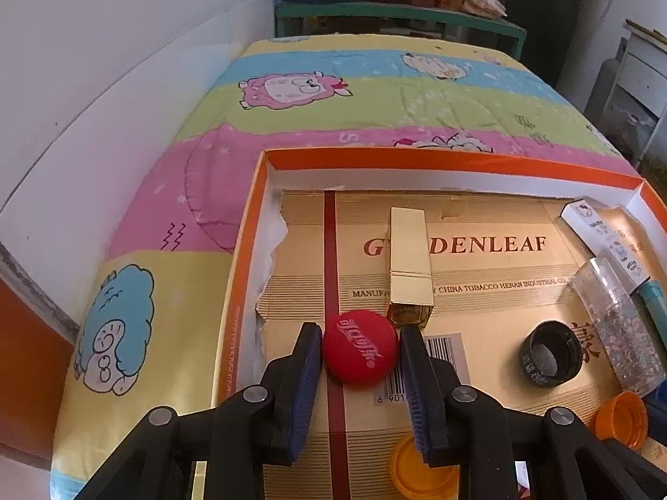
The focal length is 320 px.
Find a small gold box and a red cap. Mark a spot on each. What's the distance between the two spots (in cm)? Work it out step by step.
Small gold box: at (411, 278), depth ≈ 13.2 cm
Red cap: at (362, 342), depth ≈ 11.7 cm
Difference in the image plane ≈ 3.0 cm
Depth difference = 13.2 - 11.7 = 1.5 cm
Total distance = sqrt(difference in the image plane^2 + depth difference^2) = sqrt(3.0^2 + 1.5^2) = 3.4 cm
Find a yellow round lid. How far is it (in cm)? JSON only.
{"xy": [422, 484], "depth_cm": 9.0}
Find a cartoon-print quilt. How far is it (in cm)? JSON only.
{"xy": [146, 349], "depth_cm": 12.3}
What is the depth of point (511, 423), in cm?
6.9
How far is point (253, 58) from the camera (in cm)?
39.1
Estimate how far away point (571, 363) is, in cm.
11.6
